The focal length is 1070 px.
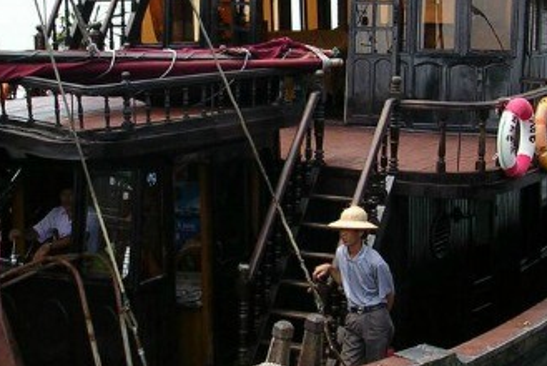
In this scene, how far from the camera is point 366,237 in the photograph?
8.42 m

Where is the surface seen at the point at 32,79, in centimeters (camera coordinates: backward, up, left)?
(-739, 71, 166)

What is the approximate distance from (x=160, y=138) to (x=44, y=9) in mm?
1267

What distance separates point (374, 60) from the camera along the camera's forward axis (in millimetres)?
11363

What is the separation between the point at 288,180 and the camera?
8854 millimetres

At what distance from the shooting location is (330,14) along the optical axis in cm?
1379

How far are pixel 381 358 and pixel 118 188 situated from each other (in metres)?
2.26

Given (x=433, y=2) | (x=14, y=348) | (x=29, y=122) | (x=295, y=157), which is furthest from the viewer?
(x=433, y=2)

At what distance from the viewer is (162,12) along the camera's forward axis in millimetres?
12925

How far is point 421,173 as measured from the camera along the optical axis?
889 centimetres

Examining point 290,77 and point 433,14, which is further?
point 433,14

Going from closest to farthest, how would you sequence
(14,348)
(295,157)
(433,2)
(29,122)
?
(14,348), (29,122), (295,157), (433,2)

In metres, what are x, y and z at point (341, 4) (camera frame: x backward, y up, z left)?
(-13.64, 2.29, -0.87)

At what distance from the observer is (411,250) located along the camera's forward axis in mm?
9387

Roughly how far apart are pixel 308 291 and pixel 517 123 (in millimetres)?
2259

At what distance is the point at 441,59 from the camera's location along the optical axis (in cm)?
1096

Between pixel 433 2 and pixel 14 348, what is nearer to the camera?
pixel 14 348

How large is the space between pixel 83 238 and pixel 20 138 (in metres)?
1.01

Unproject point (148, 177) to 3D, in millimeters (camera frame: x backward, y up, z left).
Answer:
(-7932, 45, 916)

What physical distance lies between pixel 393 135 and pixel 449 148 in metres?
1.46

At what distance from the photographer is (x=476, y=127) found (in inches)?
438

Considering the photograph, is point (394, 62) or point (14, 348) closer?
point (14, 348)

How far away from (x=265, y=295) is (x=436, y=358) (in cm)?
150
